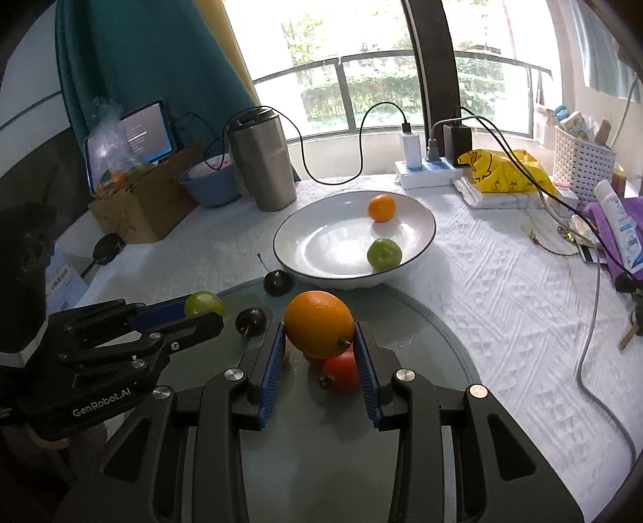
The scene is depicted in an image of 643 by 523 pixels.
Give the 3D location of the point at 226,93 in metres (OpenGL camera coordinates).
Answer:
(-0.168, 0.313, -0.356)

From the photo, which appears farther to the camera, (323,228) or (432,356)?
(323,228)

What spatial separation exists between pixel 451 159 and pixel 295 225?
275 mm

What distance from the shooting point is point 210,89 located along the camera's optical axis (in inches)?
14.93

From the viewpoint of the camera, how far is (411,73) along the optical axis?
1328 mm

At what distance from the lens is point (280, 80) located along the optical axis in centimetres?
153.9

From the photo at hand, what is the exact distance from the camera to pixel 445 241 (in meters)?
0.25

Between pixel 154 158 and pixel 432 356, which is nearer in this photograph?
pixel 432 356

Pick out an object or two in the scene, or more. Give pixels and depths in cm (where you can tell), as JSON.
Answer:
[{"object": "yellow bag", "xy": [506, 171], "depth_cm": 23.9}, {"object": "white basket", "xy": [582, 161]}, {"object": "power strip", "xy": [427, 171], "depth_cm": 34.3}, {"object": "white bowl", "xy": [421, 217], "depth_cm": 25.7}, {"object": "cardboard box", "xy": [140, 205], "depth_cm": 36.9}, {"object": "green fruit", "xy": [384, 254], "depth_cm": 21.4}]

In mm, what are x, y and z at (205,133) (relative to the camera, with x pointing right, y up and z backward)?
(-285, 328, -521)

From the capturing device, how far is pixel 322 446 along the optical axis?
5.05 inches

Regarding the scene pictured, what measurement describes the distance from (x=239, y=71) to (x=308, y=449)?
51.8 centimetres

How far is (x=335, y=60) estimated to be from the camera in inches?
53.83

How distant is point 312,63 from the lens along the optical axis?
1408mm

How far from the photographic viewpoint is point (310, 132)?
180.7cm

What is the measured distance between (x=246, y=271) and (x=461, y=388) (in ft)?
0.84

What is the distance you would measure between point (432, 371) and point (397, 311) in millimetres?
63

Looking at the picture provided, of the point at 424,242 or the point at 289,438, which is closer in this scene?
the point at 289,438
